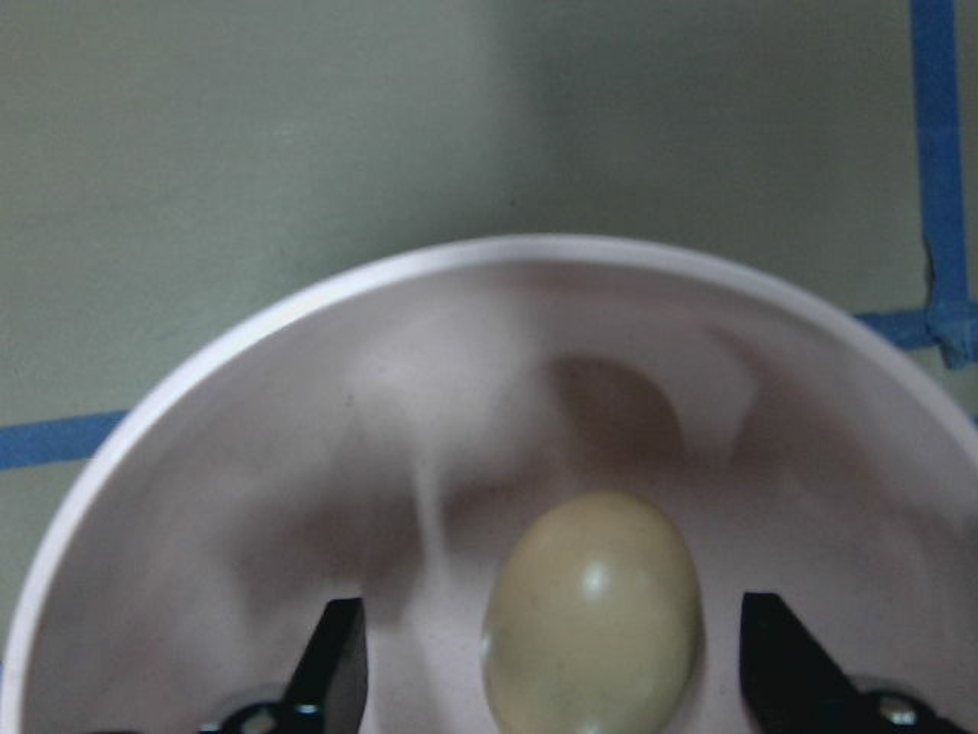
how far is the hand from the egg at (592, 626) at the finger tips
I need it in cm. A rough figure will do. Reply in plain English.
Straight-line range from the fingertips to the egg at (592, 626): 3 centimeters.
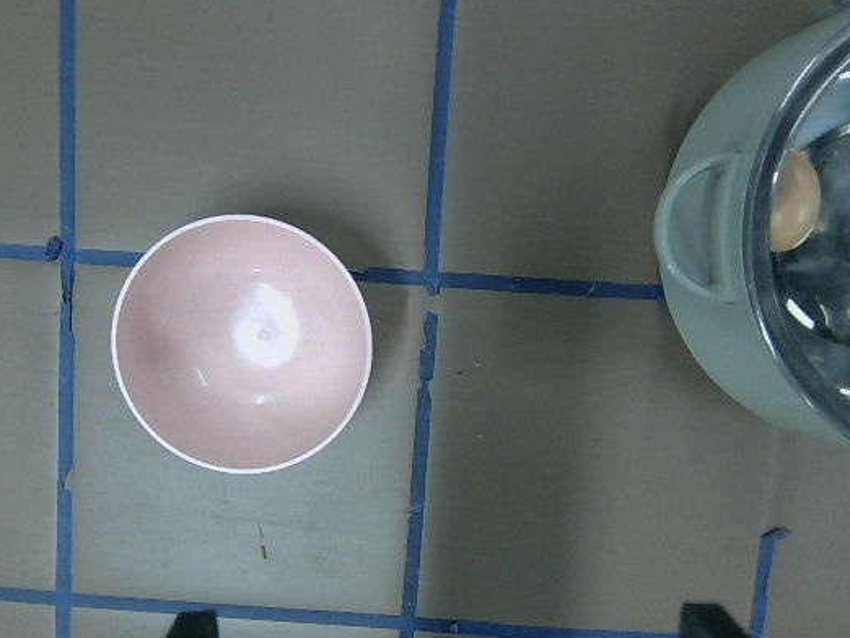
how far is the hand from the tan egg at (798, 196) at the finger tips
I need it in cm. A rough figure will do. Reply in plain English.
Straight-line range from the fingertips to the tan egg at (798, 196): 36 centimeters.
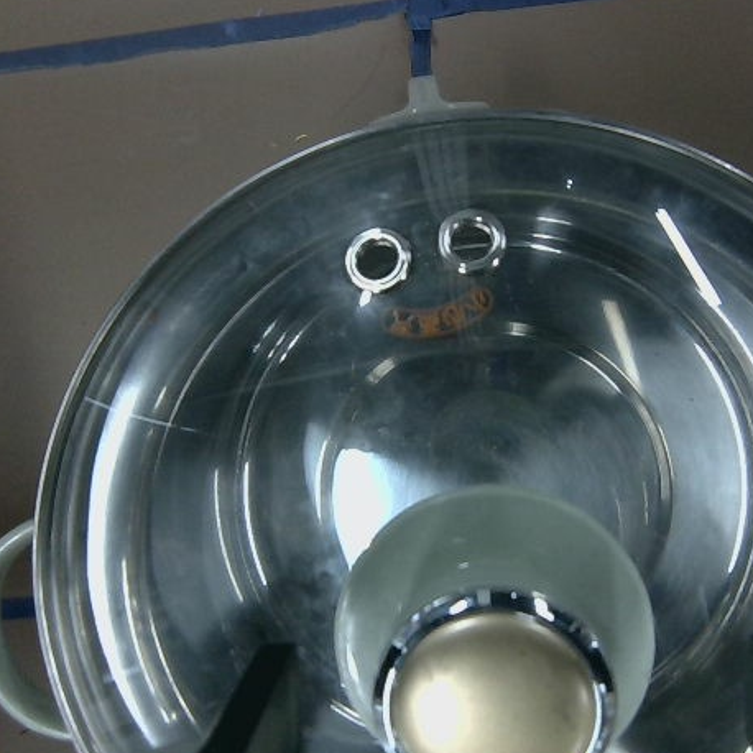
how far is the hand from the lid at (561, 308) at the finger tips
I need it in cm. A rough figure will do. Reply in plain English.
Straight-line range from the fingertips to the lid at (561, 308): 14 centimeters.
